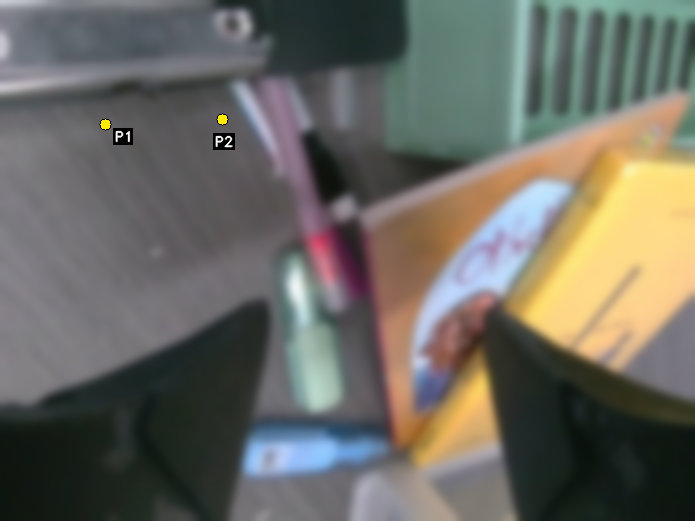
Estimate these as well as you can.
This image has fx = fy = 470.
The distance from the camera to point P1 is 18.3cm.
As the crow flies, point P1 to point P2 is 4.3cm.
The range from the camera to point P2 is 19.9cm.
